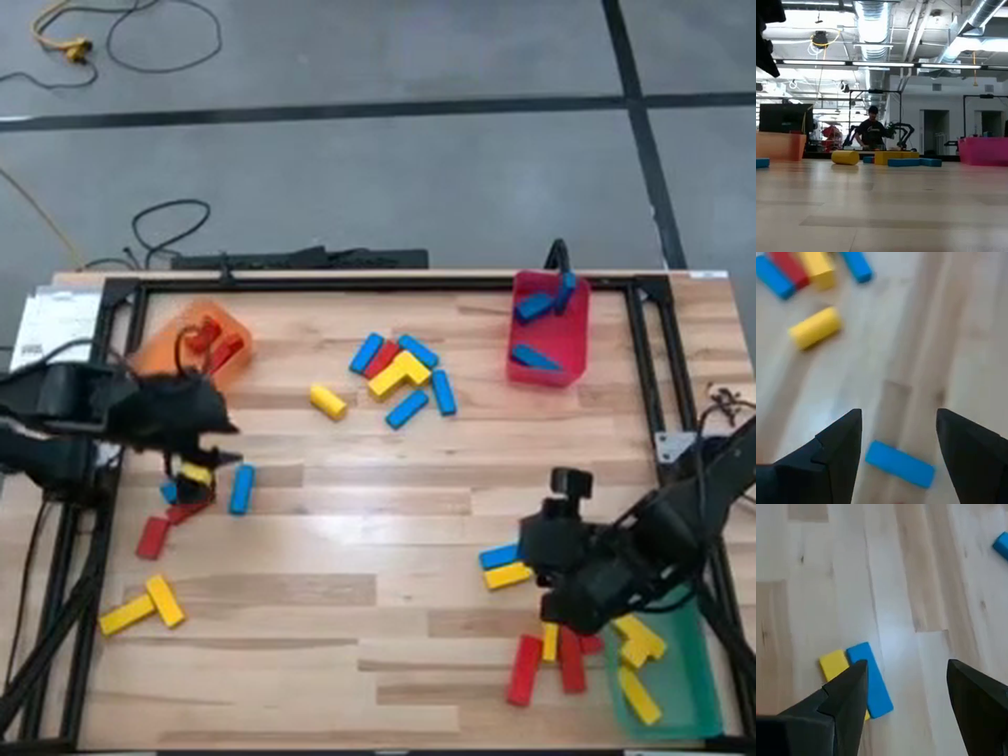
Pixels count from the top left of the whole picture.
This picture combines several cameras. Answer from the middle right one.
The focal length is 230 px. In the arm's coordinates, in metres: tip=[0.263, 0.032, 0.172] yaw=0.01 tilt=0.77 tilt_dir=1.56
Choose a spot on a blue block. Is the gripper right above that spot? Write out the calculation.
Blue block: pixel (899, 463)
Where the gripper would land: (885, 453)
Error right in the picture ≈ 0.014 m
Error up in the picture ≈ -0.009 m
Picture right, in the arm's axes = (cos(yaw), sin(yaw)) = (cos(0.01), sin(0.01)) = (1.000, 0.010)
Picture up, in the arm's axes = (-sin(yaw), cos(yaw)) = (-0.010, 1.000)
Move = error right × picture right + error up × picture up = 0.014 × (1.000, 0.010) + (-0.009) × (-0.010, 1.000) = (0.014, -0.009) m
Goal = tip + move = (0.263, 0.032) + (0.014, -0.009) = (0.277, 0.023) m
Length of the move = √(0.014² + (-0.009)²) = 0.017 m
Lined up (within 0.02 m)? 0.017 < 0.02, so yes
